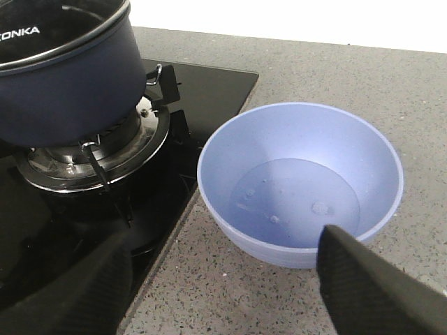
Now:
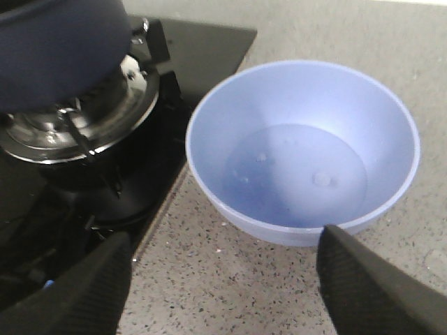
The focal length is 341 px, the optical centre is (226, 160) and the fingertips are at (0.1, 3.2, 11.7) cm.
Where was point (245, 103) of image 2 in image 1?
[249, 139]
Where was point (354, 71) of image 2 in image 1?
[345, 112]
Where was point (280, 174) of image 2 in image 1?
[282, 203]
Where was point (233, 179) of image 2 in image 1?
[239, 207]
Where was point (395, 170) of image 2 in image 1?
[383, 199]
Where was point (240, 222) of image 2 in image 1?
[246, 243]
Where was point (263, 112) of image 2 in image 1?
[265, 147]
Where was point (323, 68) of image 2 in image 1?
[317, 109]
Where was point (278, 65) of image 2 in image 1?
[278, 106]
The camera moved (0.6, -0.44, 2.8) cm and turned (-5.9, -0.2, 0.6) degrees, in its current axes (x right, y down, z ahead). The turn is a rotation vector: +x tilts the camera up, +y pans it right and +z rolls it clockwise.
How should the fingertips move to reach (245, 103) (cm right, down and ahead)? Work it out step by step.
Same point in image 1: (249, 139)
Lens distortion: small
With the camera's turn undone = (249, 139) rotated by (5.9, 0.2, -0.6) degrees = (250, 103)
Shift in x = 250 - 245 = 5 px, too small to triangulate
Estimated depth ≈ 28.4 cm
Right of the camera = (x - centre x) * depth / focal length = (245 - 226) * 28.4 / 341 = 1.6 cm
Down from the camera = (y - centre y) * depth / focal length = (103 - 160) * 28.4 / 341 = -4.7 cm
From the fingertips = (right, down, depth) - fingertips = (1.6, -4.7, 28.4) - (0.1, 3.2, 11.7) = (1.5, -7.9, 16.7) cm
If I closed now, would that point be between the fingertips? no
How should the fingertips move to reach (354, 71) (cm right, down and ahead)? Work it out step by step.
Same point in image 1: (345, 112)
Lens distortion: small
With the camera's turn undone = (345, 112) rotated by (5.9, 0.2, -0.6) degrees = (348, 74)
Shift in x = 348 - 354 = -6 px, too small to triangulate
Estimated depth ≈ 25.3 cm
Right of the camera = (x - centre x) * depth / focal length = (354 - 226) * 25.3 / 341 = 9.5 cm
Down from the camera = (y - centre y) * depth / focal length = (71 - 160) * 25.3 / 341 = -6.6 cm
From the fingertips = (right, down, depth) - fingertips = (9.5, -6.6, 25.3) - (0.1, 3.2, 11.7) = (9.4, -9.8, 13.6) cm
If I closed now, would that point be between the fingertips? no
